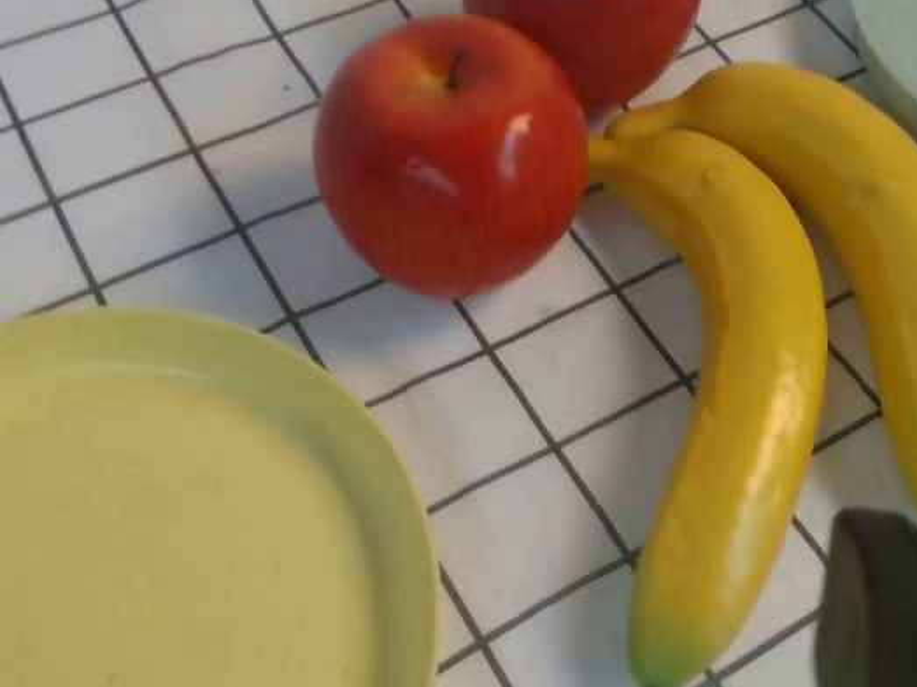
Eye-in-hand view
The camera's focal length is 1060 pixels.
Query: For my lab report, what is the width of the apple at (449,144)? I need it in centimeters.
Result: around 7.7 cm
